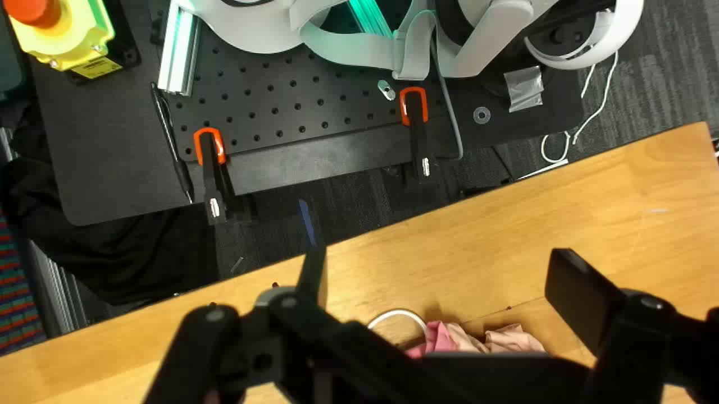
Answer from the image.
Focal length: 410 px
The photo places the peach cloth @ x=512, y=338 at a depth of 18.8 inches.
The photo places point x=549, y=371 at a depth of 3.6 inches.
In this photo, of the dark base plate @ x=317, y=114 and point x=674, y=89, the one closer to the camera is the dark base plate @ x=317, y=114.
The distance separating the dark base plate @ x=317, y=114 and the peach cloth @ x=512, y=338 is roughly 13.4 inches.
Along the camera's viewing axis, point x=335, y=375 is 3.6 inches out.
The depth of point x=42, y=381 is 20.1 inches.
The distance between the camera and point x=28, y=268 comes out to 52.0 inches.
